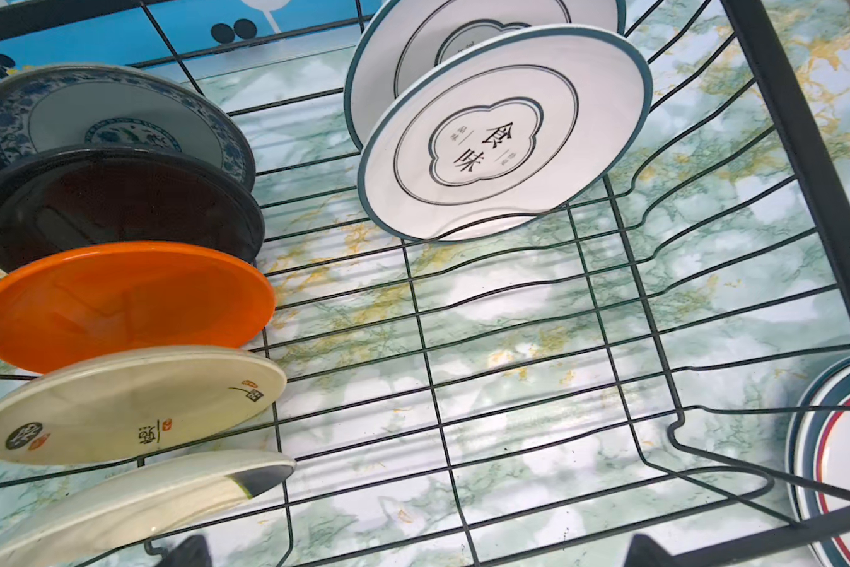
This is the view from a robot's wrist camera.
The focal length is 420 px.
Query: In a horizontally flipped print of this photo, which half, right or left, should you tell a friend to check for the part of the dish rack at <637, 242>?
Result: left
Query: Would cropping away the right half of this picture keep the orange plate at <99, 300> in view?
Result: yes
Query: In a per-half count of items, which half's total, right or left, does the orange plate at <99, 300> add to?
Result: left
